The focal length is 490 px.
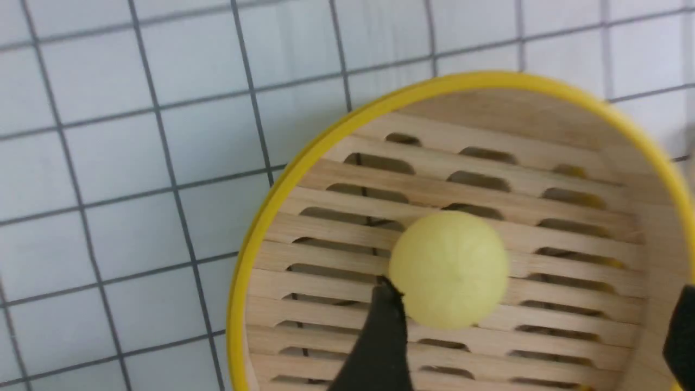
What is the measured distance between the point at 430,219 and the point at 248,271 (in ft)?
0.28

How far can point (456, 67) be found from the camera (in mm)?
260

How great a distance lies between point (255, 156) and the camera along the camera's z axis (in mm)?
268

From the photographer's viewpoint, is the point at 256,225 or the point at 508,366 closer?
the point at 256,225

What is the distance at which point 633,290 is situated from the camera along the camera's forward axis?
0.26 m

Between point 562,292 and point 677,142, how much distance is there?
0.387ft

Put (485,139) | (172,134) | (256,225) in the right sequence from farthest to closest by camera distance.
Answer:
(172,134)
(485,139)
(256,225)

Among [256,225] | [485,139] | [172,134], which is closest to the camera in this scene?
[256,225]

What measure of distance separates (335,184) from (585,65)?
15.5 cm

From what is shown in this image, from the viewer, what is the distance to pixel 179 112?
10.21 inches

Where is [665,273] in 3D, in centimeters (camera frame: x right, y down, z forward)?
(15.5, 3.6, 24.2)

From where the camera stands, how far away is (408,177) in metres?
0.24

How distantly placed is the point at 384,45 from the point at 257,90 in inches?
2.82

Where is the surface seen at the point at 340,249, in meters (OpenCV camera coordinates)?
(-0.005, 0.024, 0.244)

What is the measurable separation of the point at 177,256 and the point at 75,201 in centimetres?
6.0

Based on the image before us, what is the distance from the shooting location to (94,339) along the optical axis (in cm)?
26.9

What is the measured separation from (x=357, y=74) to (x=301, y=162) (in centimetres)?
8.2

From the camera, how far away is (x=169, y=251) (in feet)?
0.88

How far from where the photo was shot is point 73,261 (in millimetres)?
264

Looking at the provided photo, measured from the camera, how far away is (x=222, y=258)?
0.27 meters

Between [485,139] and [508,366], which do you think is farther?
[508,366]

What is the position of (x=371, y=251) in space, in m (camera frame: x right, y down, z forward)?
(0.011, 0.025, 0.245)

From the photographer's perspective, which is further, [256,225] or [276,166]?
[276,166]
